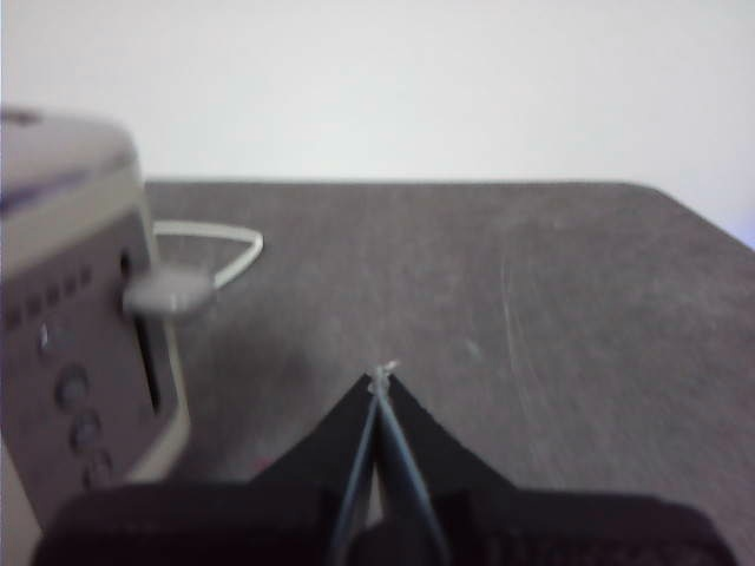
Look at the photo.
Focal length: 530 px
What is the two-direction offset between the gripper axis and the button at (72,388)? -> 10.9 centimeters left, then 3.0 centimeters down
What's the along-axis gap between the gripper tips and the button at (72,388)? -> About 4.5 centimeters
